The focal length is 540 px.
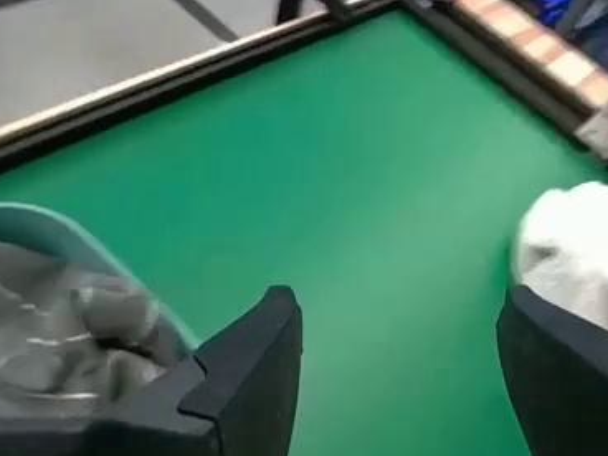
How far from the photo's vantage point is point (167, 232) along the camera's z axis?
0.440 m

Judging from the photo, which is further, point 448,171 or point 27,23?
point 27,23

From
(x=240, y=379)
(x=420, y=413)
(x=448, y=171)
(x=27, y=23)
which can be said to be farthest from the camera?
(x=27, y=23)

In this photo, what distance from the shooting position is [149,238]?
434mm

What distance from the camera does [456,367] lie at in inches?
16.45

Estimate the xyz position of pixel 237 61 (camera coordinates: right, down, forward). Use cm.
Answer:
(-6.8, -17.1, 55.5)

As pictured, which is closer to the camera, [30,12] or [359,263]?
[359,263]

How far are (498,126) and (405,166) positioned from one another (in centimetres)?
15.3

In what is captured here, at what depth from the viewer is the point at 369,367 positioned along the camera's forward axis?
40.4cm

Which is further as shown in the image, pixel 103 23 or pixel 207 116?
pixel 103 23

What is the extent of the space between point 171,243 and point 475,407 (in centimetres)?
26.9

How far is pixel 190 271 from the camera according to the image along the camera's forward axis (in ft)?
1.388

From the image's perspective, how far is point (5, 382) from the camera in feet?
0.799

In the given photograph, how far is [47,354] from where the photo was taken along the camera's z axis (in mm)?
258

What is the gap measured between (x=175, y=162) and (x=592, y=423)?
1.469 feet

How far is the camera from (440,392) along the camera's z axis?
0.403 meters

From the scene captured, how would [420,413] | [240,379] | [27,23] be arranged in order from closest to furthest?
[240,379] < [420,413] < [27,23]

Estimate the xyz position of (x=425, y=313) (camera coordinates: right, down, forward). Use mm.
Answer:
(102, 71, 443)

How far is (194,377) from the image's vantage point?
69mm

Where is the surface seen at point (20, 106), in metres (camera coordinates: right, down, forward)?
(-0.794, -0.342, 1.563)

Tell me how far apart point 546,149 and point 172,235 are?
433 mm

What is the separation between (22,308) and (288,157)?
28.9 cm

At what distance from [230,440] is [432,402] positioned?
36.8 centimetres
